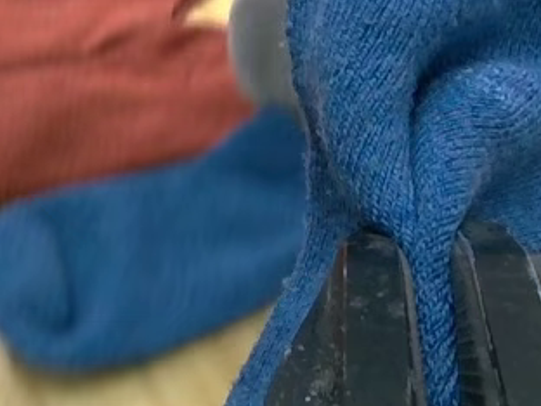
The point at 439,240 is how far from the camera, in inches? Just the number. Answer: 3.4
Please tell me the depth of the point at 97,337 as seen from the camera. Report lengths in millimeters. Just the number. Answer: 255
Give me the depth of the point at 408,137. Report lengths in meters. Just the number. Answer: 0.094
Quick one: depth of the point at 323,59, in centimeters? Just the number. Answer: 9.6
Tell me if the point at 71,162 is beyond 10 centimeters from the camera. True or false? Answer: true
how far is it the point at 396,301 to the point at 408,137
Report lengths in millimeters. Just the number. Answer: 29
